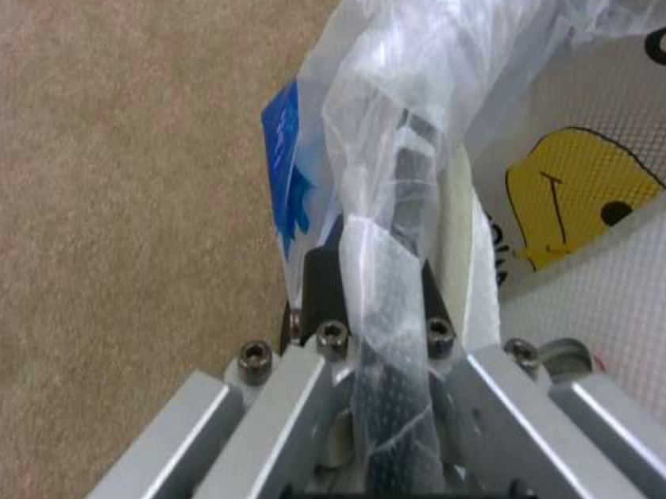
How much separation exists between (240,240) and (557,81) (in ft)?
1.012

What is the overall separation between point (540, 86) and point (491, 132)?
2.5 cm

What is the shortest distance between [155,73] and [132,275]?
0.186 m

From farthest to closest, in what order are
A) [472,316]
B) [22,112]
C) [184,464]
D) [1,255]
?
[22,112]
[1,255]
[472,316]
[184,464]

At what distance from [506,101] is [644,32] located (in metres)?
0.050

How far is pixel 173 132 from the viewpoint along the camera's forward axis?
0.422 m

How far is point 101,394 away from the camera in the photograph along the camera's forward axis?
0.335 m

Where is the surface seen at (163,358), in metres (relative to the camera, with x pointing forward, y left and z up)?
(0.355, 0.157, -0.076)

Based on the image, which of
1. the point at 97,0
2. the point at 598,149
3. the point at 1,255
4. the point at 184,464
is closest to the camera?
the point at 184,464

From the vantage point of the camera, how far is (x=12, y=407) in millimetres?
317

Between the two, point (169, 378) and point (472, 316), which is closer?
point (472, 316)

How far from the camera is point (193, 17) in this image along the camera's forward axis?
1.546 ft

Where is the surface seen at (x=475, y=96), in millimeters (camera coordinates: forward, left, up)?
(119, -44, 35)

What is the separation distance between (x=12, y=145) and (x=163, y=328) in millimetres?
216

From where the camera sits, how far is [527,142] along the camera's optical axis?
0.204 m

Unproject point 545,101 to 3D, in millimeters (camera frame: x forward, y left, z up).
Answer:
(181, -99, 52)

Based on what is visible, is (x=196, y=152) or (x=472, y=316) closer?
(x=472, y=316)

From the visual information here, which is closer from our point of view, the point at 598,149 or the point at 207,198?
the point at 598,149

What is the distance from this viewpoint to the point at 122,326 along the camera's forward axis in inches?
13.97

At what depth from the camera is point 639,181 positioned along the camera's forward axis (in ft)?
0.630

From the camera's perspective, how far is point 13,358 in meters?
0.327

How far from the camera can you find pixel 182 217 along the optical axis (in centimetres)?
39.8

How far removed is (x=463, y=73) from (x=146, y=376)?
1.107 ft
